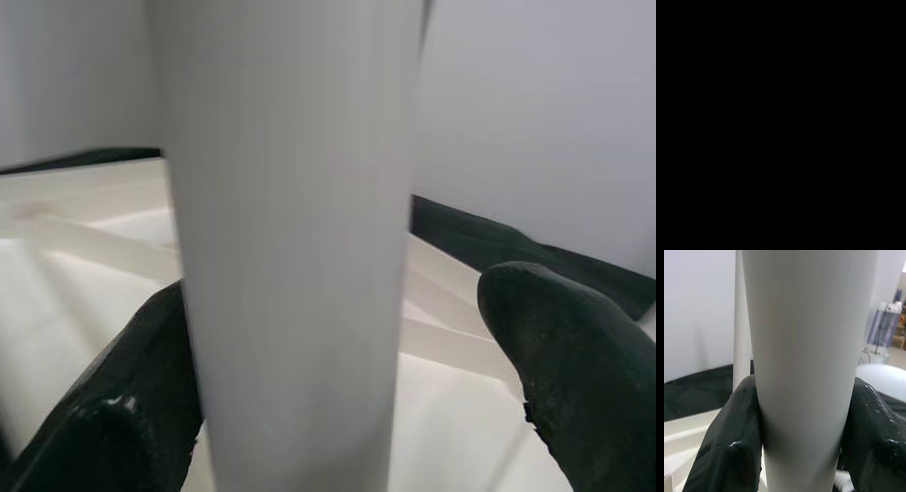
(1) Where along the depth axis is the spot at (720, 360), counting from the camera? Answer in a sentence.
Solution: Its depth is about 64.8cm.
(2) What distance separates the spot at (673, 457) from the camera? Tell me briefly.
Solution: Estimated at 34.5cm.
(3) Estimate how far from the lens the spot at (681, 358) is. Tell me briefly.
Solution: Somewhere near 54.8cm.
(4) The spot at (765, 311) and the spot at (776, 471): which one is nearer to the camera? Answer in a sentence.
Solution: The spot at (765, 311) is the nearer one.
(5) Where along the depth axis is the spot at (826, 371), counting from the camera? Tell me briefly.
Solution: Estimated at 5.7cm.
